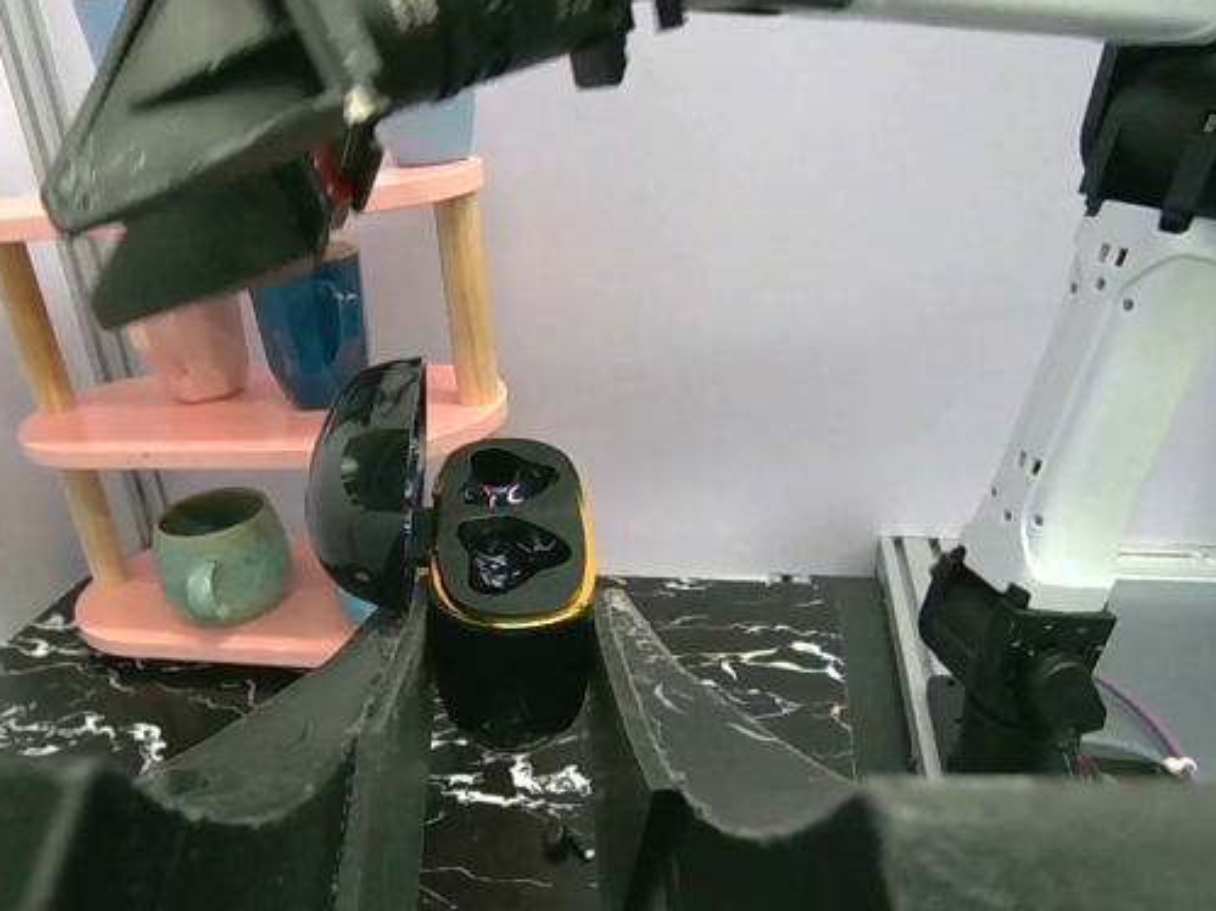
Operator: What's the minimum gripper opening that fits around the green mug?
Robot: 102 mm
Operator: Which is at a greater distance from the camera, the green mug or the black charging case?
Robot: the green mug
